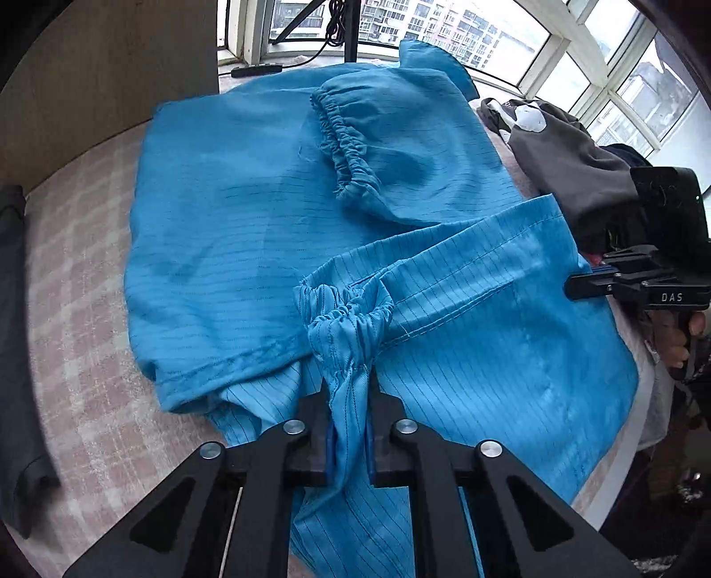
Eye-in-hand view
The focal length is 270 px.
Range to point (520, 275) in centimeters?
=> 14.9 cm.
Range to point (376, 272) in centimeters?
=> 13.6 cm.
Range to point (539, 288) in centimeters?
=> 15.5 cm.
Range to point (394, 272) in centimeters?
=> 12.9 cm.
